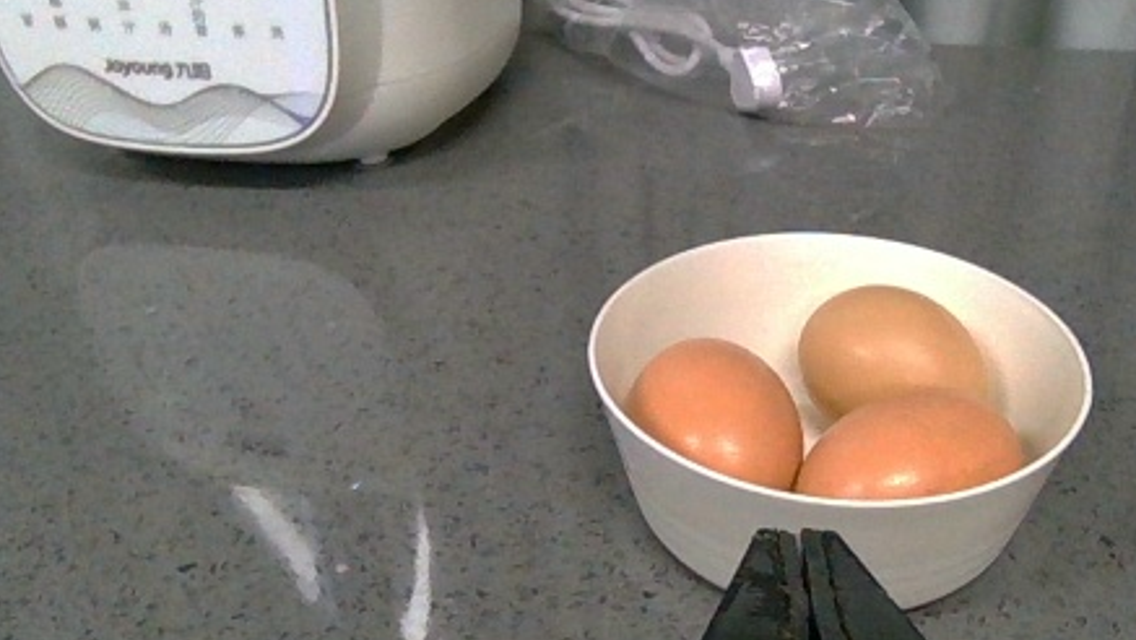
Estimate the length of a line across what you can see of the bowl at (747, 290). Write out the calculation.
Actual size ≈ 11.0 cm
Opposite edges: (596, 389), (1069, 442)
Size in the image = √((1069 - 596)² + (442 - 389)²) = 476 px
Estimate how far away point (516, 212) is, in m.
0.433
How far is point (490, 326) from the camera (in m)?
0.353
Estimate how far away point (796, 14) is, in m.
0.517
